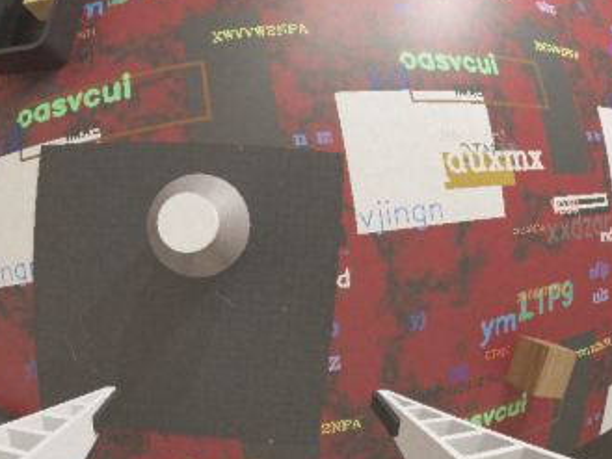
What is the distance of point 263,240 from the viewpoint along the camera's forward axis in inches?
12.57

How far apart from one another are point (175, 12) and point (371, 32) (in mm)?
192

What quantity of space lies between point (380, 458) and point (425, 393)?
0.271 ft

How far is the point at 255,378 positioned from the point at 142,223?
6.72 inches

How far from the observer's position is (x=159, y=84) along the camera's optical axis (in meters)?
0.310

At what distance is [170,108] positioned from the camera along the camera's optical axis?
31.1cm

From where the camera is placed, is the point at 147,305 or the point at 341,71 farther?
the point at 341,71

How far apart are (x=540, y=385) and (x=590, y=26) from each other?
511 millimetres

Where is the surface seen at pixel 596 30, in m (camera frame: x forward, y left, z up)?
(0.408, -0.456, 0.313)

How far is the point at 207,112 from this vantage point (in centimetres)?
31.6

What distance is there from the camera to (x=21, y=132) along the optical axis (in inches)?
11.27

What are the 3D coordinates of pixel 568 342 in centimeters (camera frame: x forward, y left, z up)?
(37.7, -33.2, -12.6)

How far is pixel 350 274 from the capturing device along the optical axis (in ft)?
1.091

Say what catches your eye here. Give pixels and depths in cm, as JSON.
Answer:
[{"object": "cube", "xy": [542, 367], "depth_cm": 31.3}, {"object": "bottle", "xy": [198, 225], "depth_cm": 18.0}, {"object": "bin", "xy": [17, 21], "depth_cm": 28.3}]

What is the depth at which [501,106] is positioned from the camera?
0.365 m

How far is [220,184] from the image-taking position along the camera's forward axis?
21.7cm
